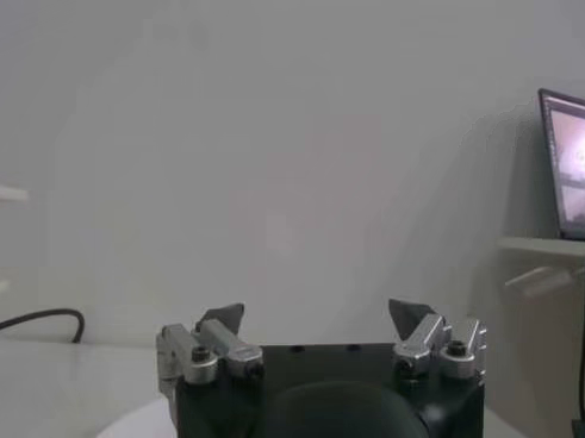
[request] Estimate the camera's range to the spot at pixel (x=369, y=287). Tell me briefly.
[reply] The z-distance from the camera to the spot at pixel (x=369, y=287) is 64.3 centimetres.
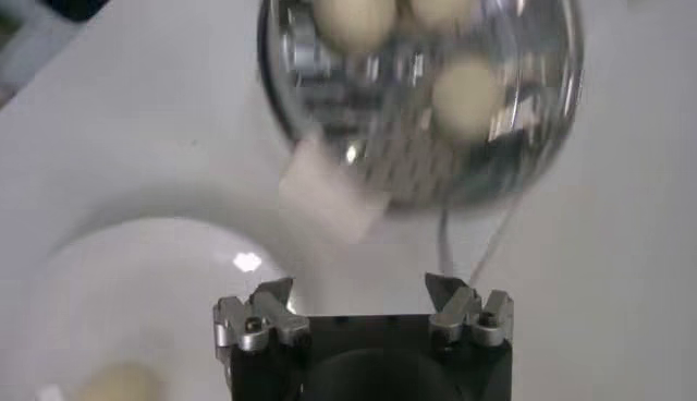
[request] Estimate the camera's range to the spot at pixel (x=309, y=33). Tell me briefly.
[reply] The z-distance from the camera to the spot at pixel (x=309, y=33) is 32.4 centimetres.
